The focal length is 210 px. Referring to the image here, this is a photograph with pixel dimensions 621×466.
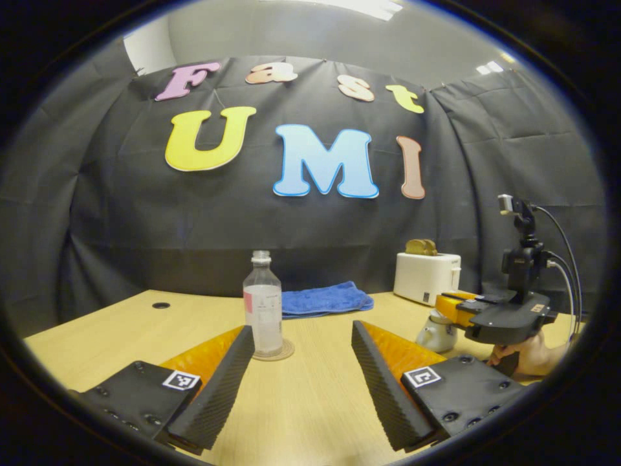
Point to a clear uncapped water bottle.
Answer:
(262,305)

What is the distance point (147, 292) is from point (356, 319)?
744 millimetres

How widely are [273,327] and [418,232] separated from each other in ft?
2.35

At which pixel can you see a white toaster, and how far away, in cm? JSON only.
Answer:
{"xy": [425, 277], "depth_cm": 54.6}

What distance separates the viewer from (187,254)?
23.89 inches

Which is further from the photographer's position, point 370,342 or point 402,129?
point 402,129

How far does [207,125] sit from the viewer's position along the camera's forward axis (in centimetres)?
63.9

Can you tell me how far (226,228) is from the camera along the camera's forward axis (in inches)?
24.92

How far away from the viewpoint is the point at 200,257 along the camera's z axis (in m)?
0.62

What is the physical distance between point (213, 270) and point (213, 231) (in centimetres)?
14.9

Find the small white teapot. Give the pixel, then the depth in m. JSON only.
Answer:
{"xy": [436, 332], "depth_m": 0.276}

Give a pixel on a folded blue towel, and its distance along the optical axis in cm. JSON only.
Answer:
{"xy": [324, 300], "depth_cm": 57.5}

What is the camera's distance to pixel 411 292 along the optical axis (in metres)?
0.60

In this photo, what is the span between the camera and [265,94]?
69.4cm

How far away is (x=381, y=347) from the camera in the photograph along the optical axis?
0.322 ft

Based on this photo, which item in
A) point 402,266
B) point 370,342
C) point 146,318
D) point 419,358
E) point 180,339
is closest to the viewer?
point 419,358

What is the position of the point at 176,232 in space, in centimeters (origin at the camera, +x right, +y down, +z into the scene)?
(-45.5, -0.4, 59.7)

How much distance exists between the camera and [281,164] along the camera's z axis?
0.68 meters

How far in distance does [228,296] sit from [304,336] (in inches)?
14.28

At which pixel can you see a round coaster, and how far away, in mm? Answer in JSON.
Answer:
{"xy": [275, 353], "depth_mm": 314}

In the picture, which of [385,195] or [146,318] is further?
[385,195]

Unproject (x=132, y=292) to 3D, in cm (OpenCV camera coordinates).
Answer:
(-70.1, 26.7, 55.5)
